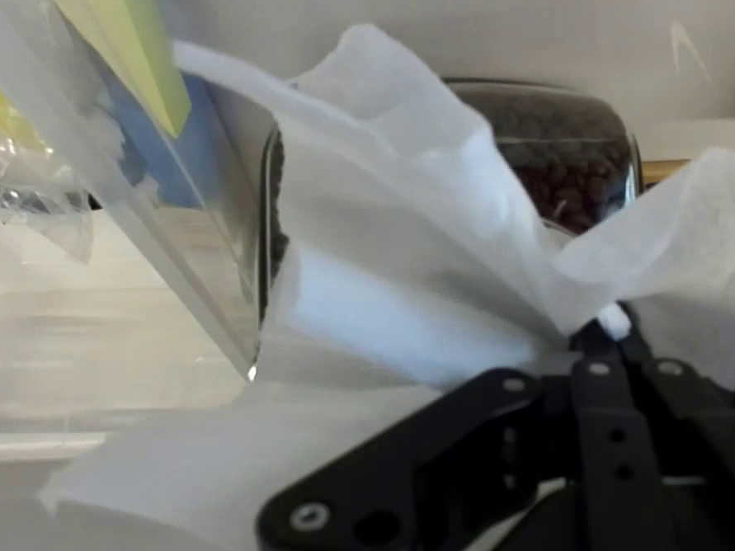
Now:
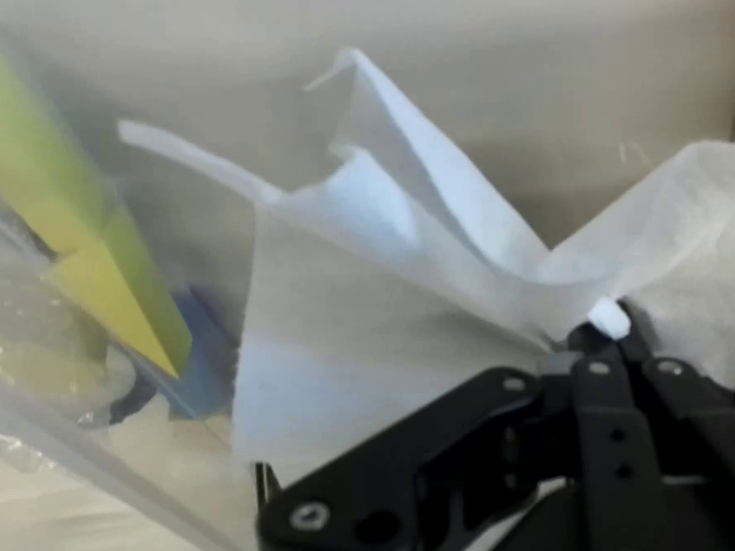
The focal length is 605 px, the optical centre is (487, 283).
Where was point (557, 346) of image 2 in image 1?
moved
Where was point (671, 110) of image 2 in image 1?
out of view
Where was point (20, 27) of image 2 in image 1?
out of view
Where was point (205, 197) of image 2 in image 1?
out of view
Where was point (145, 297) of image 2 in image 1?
[146, 33]
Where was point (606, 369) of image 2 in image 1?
on the gripper
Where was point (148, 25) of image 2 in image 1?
out of view
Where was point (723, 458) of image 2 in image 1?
on the gripper
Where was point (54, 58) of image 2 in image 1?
out of view
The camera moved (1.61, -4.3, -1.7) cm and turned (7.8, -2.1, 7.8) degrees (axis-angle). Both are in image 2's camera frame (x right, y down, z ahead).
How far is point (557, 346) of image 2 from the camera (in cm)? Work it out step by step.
In image 1: it moved, so can't triangulate
Depth ≈ 15.8 cm
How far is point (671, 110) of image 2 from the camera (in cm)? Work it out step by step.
In image 1: out of view, so can't triangulate
Depth ≈ 23.9 cm
